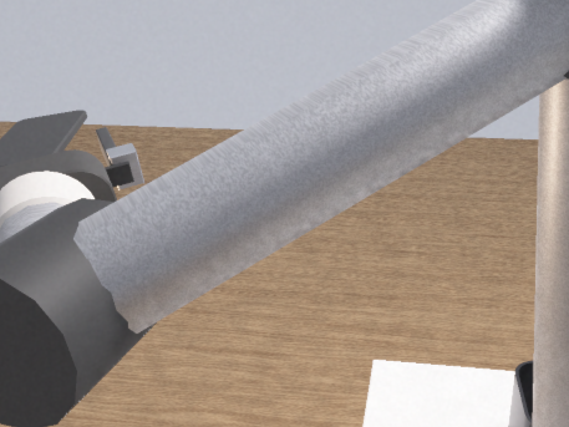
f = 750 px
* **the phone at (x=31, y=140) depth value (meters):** 0.67
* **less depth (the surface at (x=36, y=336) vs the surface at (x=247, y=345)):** surface at (x=36, y=336)
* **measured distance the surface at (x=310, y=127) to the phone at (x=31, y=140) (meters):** 0.37
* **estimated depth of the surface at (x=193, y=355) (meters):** 2.69
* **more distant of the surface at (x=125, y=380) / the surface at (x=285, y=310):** surface at (x=285, y=310)
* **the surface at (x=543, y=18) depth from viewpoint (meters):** 0.40
